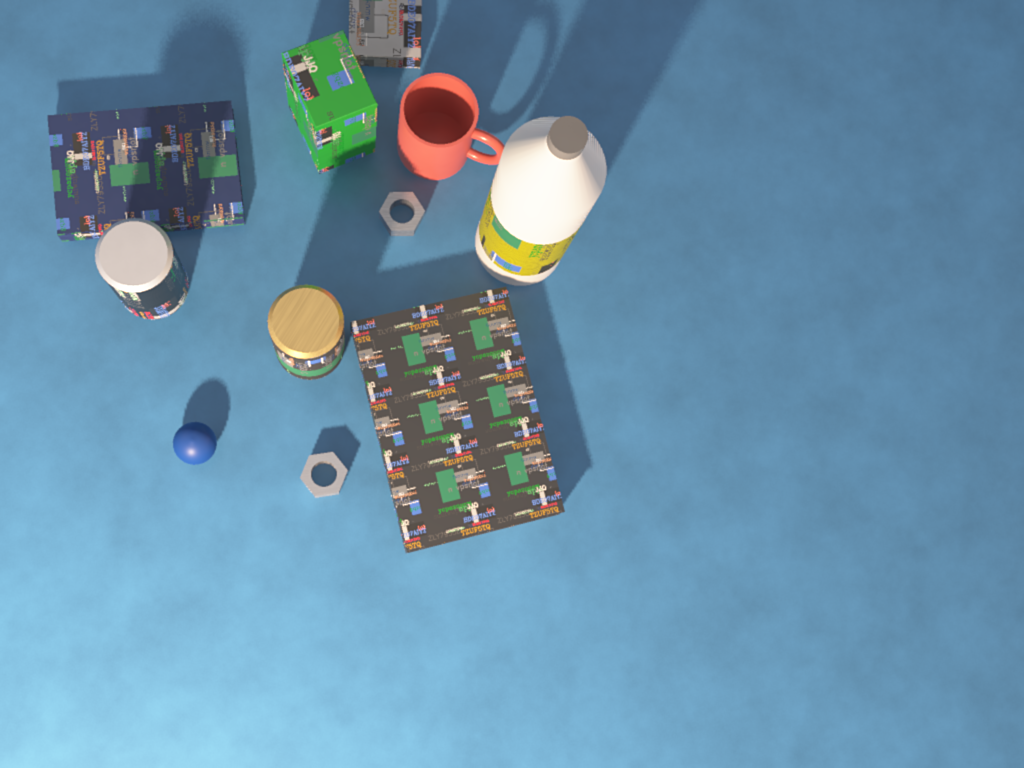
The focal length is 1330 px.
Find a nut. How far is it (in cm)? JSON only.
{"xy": [320, 460], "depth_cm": 124.8}
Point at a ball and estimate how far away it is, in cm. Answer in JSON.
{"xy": [194, 443], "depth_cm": 121.8}
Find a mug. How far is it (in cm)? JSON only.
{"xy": [441, 121], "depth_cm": 133.2}
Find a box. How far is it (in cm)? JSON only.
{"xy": [330, 101], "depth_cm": 119.0}
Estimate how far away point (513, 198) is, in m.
1.089
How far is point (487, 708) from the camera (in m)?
1.249
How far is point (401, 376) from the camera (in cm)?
125.5
